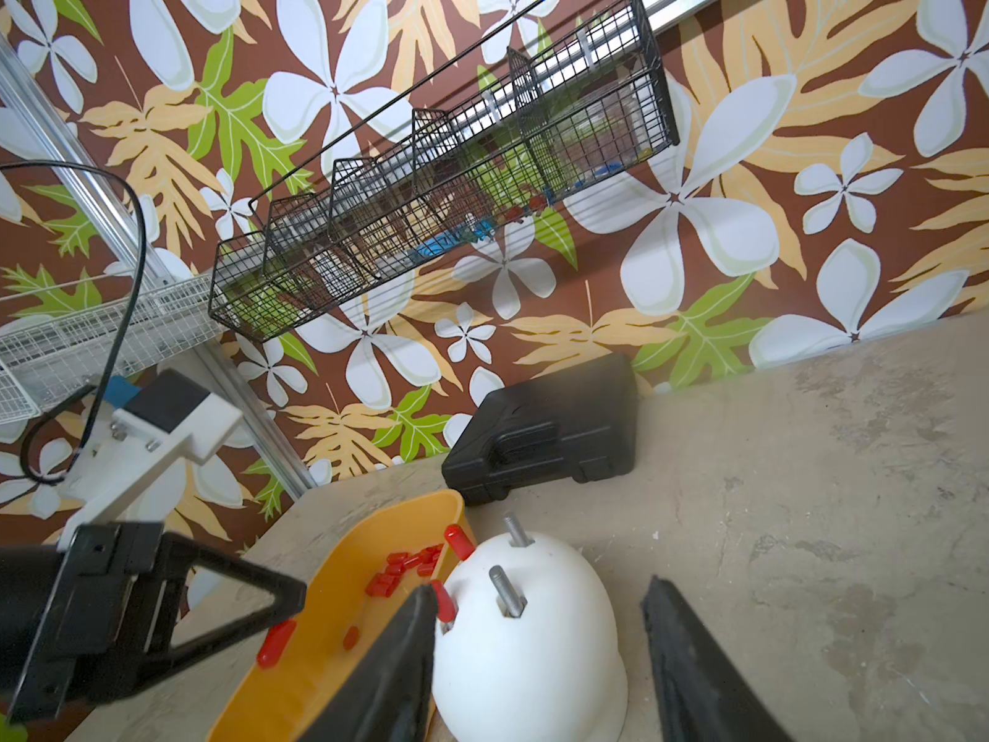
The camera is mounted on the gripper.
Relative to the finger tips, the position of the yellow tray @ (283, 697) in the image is lower.
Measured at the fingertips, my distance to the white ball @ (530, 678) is 0.151 meters.
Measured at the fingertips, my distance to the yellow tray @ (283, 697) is 0.394 meters.
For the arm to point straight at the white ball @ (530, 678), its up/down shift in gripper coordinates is 0.138 meters down.
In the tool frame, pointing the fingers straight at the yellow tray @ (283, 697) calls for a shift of 0.218 meters to the left and 0.300 meters down.
